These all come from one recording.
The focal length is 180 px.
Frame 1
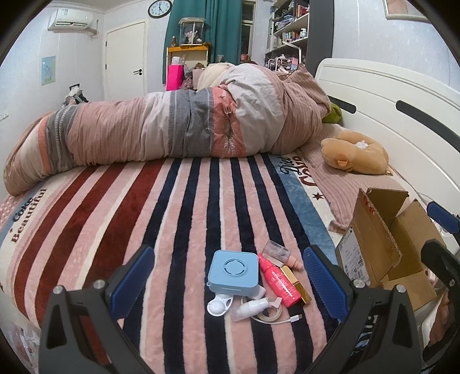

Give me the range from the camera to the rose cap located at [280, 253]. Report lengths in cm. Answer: Close to 32.0 centimeters.
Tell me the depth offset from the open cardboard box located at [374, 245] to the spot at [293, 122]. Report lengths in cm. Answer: 37.9 centimeters more distance.
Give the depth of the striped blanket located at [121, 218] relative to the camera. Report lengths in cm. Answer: Roughly 37.8 centimeters.
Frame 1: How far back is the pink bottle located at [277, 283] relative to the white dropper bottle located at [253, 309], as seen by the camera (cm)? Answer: Looks like 4.2 centimeters.
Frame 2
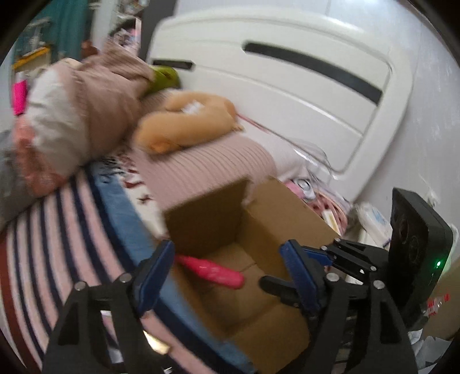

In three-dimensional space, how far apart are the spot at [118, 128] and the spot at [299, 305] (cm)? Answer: roughly 61.6 centimeters
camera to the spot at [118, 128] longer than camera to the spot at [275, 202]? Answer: yep
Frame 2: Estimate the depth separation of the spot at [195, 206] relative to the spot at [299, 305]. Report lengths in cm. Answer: I'd say 9.8 centimeters.
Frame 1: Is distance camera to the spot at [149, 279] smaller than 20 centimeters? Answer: nope
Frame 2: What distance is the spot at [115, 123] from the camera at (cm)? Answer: I'd estimate 42.8 centimeters.
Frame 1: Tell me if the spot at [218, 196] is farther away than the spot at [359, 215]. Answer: yep
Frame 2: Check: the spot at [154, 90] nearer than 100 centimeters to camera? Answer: yep
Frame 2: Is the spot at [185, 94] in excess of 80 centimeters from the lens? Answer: nope
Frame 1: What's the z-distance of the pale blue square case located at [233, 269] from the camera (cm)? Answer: Its depth is about 27.7 centimeters.
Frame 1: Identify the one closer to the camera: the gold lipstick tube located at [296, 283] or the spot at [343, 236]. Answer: It's the gold lipstick tube located at [296, 283].
